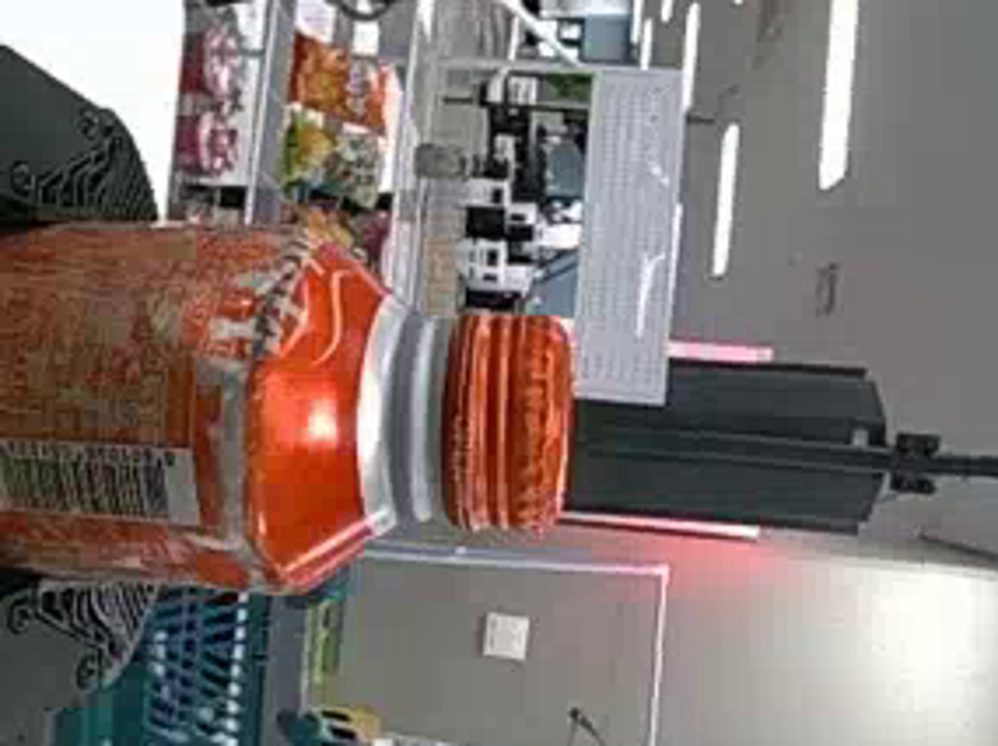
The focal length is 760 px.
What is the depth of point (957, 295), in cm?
280.6
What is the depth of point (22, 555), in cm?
13.6
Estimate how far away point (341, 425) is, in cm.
12.8
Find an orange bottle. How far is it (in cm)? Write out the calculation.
Location: (68, 394)
Opposite edges: (181, 581), (190, 230)
Apparent span = sqrt((190 - 181)^2 + (581 - 230)^2) = 351 px
Physical span ≈ 6.2 cm
Distance from the camera = focal length * physical span / apparent span = 760 * 6.2 / 351 = 13.4 cm
